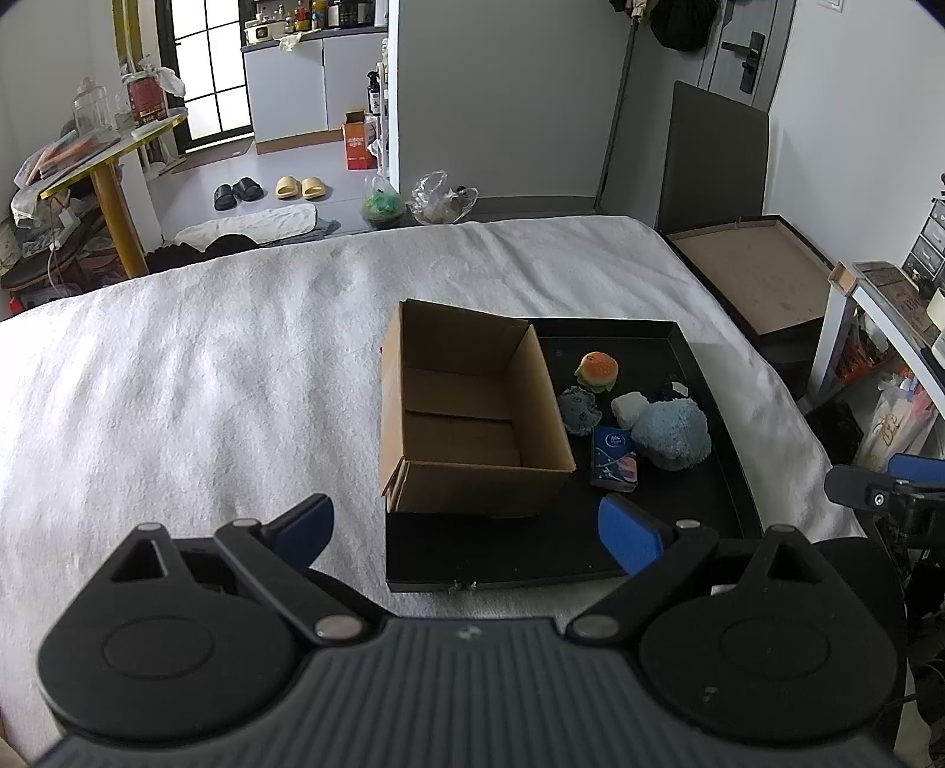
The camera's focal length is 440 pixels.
Question: between the small grey plush near 580,411 and the brown-lined black tray which is further from camera
(A) the brown-lined black tray (B) the small grey plush
Answer: A

Question: Can I get the width of the burger toy?
(A) 4.7 cm (B) 3.2 cm
Answer: A

Question: From the fluffy blue plush near 674,435, how far is the white soft block near 629,409?
(A) 7.3 cm (B) 19.7 cm (C) 12.0 cm
Answer: A

Question: closest to cam between the white soft block and the fluffy blue plush near 674,435?
(A) the white soft block (B) the fluffy blue plush
Answer: B

Question: So how far is the small grey plush near 580,411 from the blue tissue pack near 615,459?
(A) 0.8 cm (B) 1.6 cm (C) 6.7 cm (D) 3.3 cm
Answer: C

Question: What's the camera's distance to the empty cardboard box?
(A) 44.5 cm (B) 10.8 cm (C) 21.9 cm
Answer: A

